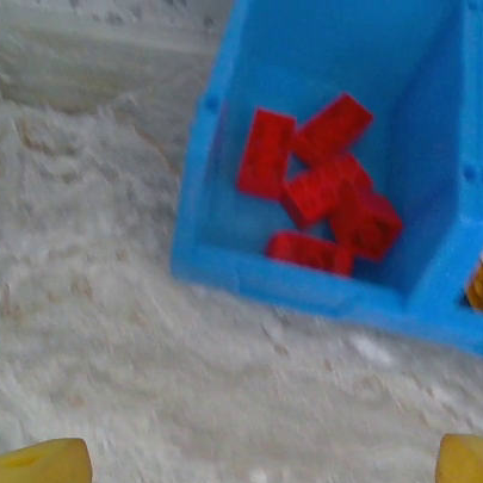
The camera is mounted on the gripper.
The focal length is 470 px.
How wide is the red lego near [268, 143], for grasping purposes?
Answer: 0.032m.
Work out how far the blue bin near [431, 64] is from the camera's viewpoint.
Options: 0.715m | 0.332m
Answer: 0.332m
